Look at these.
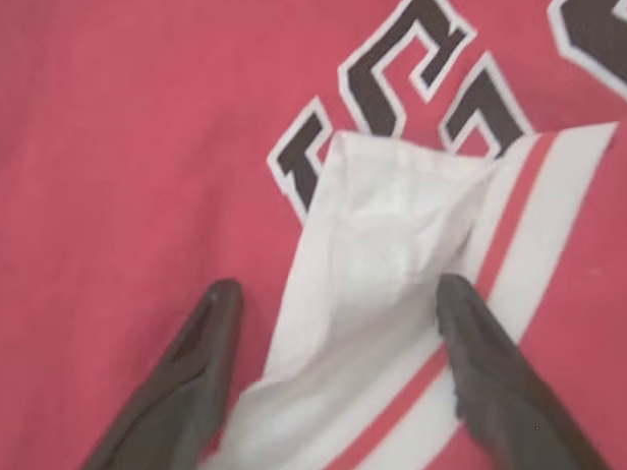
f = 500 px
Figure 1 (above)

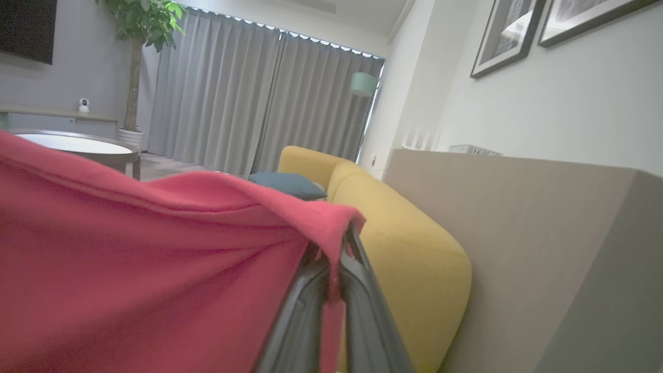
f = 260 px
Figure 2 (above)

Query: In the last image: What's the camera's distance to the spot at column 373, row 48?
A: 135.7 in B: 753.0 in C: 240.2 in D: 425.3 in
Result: A: 135.7 in
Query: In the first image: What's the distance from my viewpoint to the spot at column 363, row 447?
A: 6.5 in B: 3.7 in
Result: B: 3.7 in
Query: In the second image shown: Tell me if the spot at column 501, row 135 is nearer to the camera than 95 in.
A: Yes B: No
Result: A: Yes
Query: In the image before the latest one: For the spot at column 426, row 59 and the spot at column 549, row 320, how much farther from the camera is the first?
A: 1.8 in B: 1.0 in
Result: B: 1.0 in
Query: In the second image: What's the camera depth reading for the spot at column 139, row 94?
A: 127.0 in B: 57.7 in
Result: A: 127.0 in
